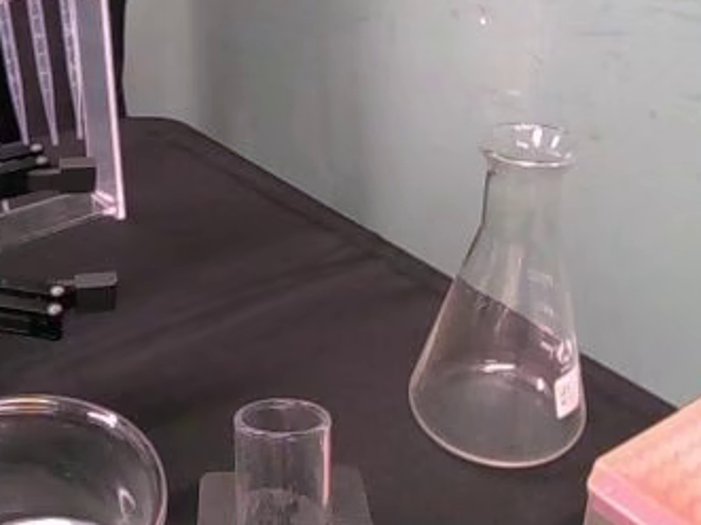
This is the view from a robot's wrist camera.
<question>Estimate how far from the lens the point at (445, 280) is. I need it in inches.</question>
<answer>22.0</answer>
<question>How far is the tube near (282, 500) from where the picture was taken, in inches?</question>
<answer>5.9</answer>
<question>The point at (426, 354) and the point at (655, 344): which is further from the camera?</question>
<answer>point at (655, 344)</answer>
